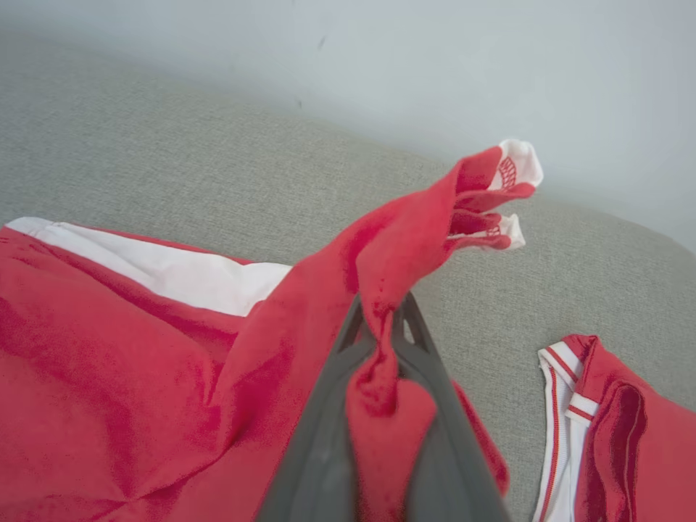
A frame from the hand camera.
Between the spot at x=312, y=164 and the spot at x=549, y=355, the one lying at greater depth is the spot at x=312, y=164.
The distance of the spot at x=312, y=164 from the spot at x=242, y=286 is about 5.4 inches.
The actual distance between the spot at x=694, y=46 and the spot at x=394, y=30 is close to 11.6 inches.
Between the spot at x=54, y=62 and the spot at x=185, y=436, the distance is 14.6 inches.
